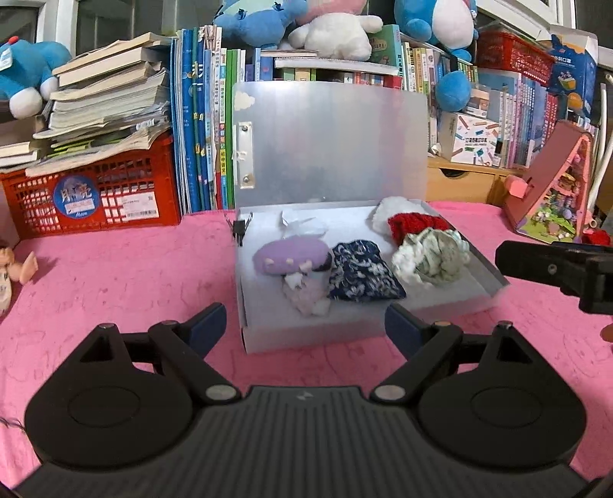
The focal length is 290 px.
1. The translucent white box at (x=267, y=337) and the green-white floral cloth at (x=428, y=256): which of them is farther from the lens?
the green-white floral cloth
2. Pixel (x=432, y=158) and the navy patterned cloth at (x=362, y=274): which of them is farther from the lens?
pixel (x=432, y=158)
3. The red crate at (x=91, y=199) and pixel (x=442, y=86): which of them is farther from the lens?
pixel (x=442, y=86)
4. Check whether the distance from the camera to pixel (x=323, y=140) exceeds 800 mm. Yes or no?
no
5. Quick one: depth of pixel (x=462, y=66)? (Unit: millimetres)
~446 mm
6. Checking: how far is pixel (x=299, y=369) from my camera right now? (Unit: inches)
~8.9 in
